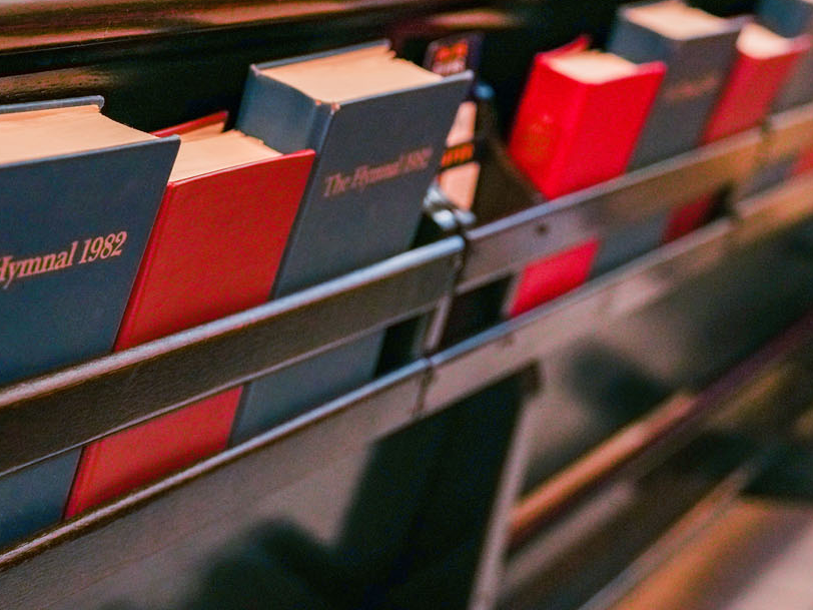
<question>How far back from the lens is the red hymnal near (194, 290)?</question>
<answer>0.915 m</answer>
